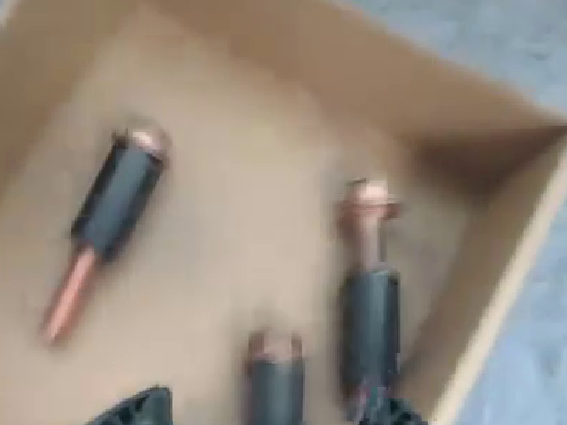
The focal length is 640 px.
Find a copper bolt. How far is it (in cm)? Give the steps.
Pixel: (369, 203)
Edge pixels: (368, 180), (368, 269)
Span in the image = 269 − 180 = 89 px
Real span ≈ 3.0 cm
Depth = focal length × real span ÷ span in the image = 640 × 3.0 ÷ 89 = 21.6 cm
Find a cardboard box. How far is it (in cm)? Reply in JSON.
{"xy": [284, 94], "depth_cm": 22.5}
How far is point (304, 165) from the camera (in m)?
0.22
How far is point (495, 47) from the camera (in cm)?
23.0
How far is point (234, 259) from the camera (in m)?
0.21
